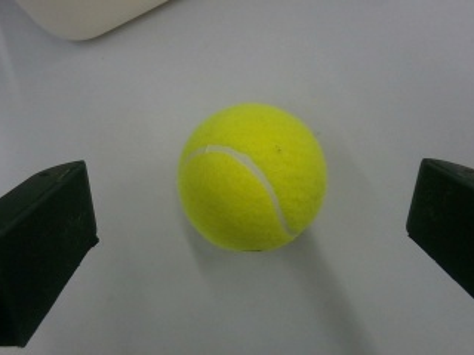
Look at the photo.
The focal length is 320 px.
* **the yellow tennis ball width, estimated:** 6.1 cm
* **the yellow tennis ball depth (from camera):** 11.8 cm
